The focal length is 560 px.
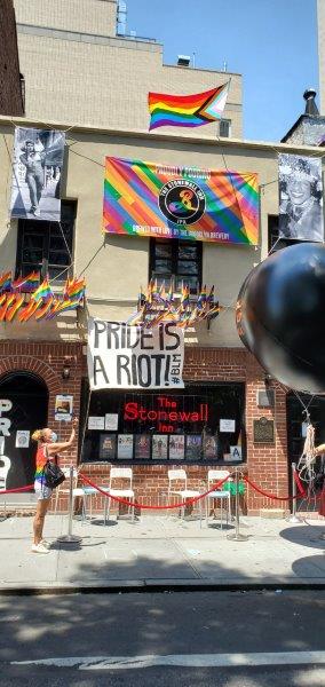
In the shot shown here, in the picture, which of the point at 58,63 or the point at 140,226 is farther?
the point at 58,63

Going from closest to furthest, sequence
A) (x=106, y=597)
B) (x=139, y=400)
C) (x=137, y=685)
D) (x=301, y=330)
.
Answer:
(x=137, y=685)
(x=301, y=330)
(x=106, y=597)
(x=139, y=400)

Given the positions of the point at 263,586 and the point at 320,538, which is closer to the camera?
the point at 263,586

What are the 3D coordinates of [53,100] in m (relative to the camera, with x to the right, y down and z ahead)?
(-5.03, -11.19, 25.64)

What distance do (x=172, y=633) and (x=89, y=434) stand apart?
5.93 metres

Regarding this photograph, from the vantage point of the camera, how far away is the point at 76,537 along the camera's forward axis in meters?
8.54

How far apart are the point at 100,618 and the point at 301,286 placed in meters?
3.76

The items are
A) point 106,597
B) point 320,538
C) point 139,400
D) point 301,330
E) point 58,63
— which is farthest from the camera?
point 58,63

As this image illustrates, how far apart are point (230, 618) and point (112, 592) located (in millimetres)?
1508

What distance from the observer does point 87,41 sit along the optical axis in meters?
26.6

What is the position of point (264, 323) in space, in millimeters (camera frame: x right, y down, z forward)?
(945, -185, 5141)

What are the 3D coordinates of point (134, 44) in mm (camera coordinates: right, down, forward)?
(-1390, -14840, 27625)

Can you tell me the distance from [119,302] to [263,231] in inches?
136

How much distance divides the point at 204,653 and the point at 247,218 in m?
8.76

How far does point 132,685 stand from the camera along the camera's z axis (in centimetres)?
411

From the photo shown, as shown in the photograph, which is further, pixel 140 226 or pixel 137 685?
pixel 140 226

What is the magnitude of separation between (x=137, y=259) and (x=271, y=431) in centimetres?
432

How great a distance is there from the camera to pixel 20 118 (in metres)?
11.0

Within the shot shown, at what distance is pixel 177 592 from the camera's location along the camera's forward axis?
6535mm

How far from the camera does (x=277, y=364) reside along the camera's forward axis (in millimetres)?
5273

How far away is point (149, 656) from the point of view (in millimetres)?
4590

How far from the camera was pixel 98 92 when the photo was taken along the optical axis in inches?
1027

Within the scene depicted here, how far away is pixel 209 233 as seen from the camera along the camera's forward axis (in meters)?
11.4
